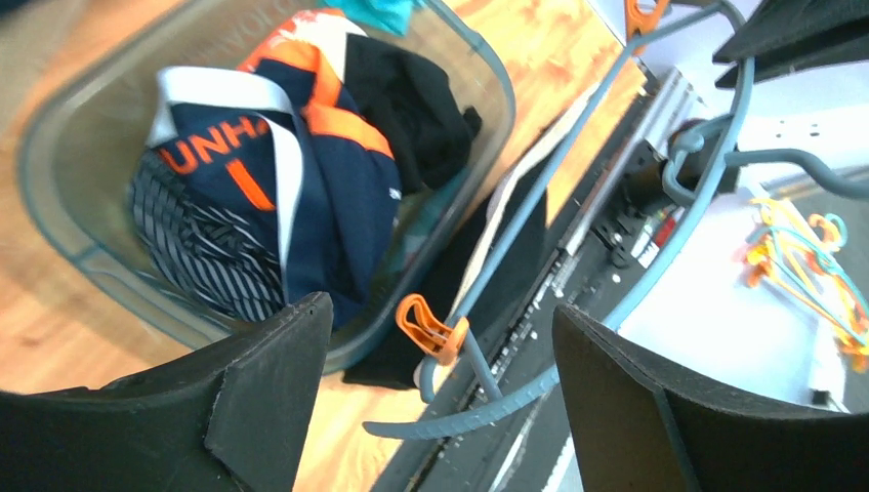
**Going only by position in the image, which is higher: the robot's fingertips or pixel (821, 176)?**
Pixel (821, 176) is higher in the image.

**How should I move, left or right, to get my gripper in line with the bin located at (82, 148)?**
Left, that's it.

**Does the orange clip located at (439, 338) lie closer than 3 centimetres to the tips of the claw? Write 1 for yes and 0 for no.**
0

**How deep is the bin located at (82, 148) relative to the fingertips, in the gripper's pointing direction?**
About 0.139 metres.

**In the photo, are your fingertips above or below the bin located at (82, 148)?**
In the photo, the fingertips are below the bin located at (82, 148).

